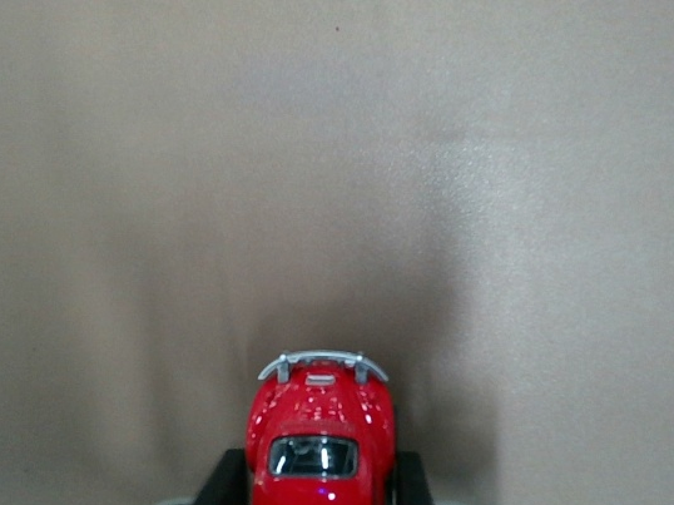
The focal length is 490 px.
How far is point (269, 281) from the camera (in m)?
0.156
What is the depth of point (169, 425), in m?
0.163
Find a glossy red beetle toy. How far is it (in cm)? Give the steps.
Pixel: (321, 425)
Endpoints: (254, 476), (387, 476)
Size in the image = 387 − 254 = 133 px
Real size ≈ 3.7 cm
Depth = focal length × real size ÷ size in the image = 490 × 3.7 ÷ 133 = 13.6 cm
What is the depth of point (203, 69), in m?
0.149
